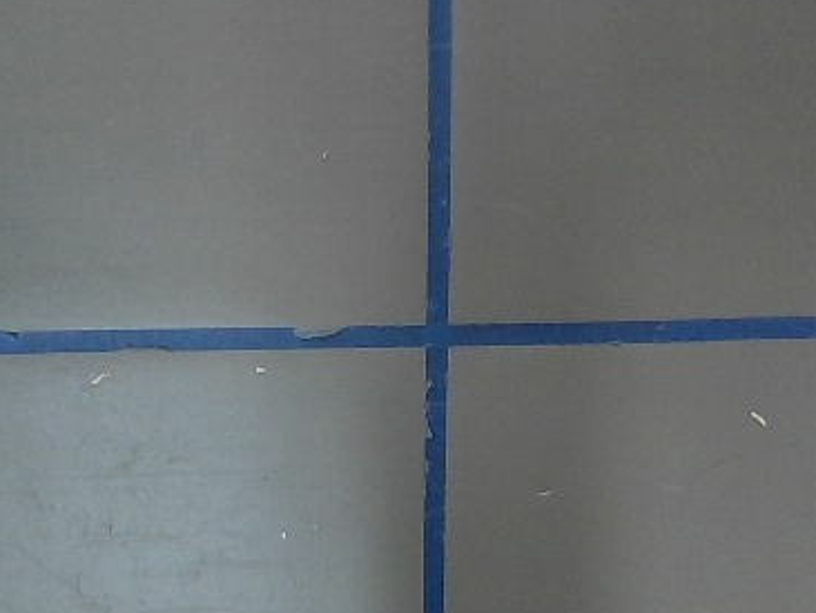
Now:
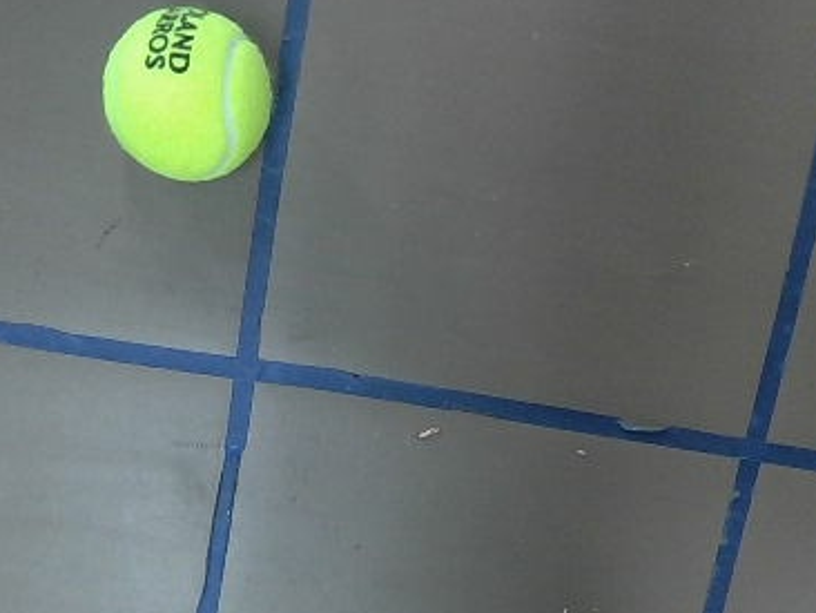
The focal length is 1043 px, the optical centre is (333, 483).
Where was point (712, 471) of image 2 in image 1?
[399, 365]
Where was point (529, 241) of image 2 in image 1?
[156, 162]
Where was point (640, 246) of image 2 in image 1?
[271, 145]
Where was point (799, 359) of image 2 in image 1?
[463, 233]
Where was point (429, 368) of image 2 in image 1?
[85, 313]
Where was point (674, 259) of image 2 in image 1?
[309, 153]
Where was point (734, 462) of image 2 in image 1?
[420, 351]
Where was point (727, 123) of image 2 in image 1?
[331, 0]
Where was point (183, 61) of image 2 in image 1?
out of view
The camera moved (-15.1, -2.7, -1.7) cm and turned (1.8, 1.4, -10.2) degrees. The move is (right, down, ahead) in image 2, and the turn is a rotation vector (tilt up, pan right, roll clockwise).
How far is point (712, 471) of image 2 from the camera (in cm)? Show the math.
Same point in image 1: (399, 365)
Lens distortion: small
Without the rotation = (399, 365) rotated by (-1.8, -1.4, 10.2) degrees = (390, 409)
Parallax in x = 390 - 712 = -322 px
Pixels from centre = 390 - 333 = 57 px
Depth = (focal length · move right - pixels from centre · move ahead) / parallax = (1043 · (-15.1) - 57 · (-1.7)) / (-322) = (-15749.3 - (-96.9)) / (-322) = -15652.4 / (-322) = 48.6 cm
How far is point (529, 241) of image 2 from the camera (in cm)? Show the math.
Same point in image 1: (156, 162)
Lens distortion: small
Without the rotation = (156, 162) rotated by (-1.8, -1.4, 10.2) degrees = (188, 168)
Parallax in x = 188 - 529 = -341 px
Pixels from centre = 188 - 333 = -145 px
Depth = (focal length · move right - pixels from centre · move ahead) / parallax = (1043 · (-15.1) - (-145) · (-1.7)) / (-341) = (-15749.3 - 246.5) / (-341) = -15995.8 / (-341) = 46.9 cm
